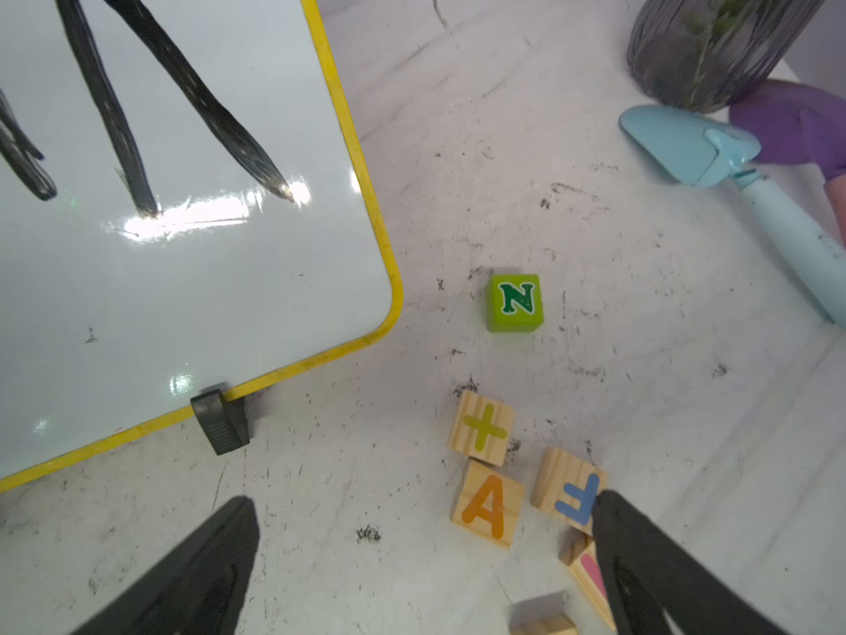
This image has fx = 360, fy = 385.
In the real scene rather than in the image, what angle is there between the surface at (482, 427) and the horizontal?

roughly 1°

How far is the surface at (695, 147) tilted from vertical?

roughly 62°

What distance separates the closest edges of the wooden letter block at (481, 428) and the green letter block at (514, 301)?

roughly 3.8 centimetres

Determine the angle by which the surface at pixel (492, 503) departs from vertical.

roughly 89°

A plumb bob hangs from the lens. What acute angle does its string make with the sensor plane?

roughly 71°

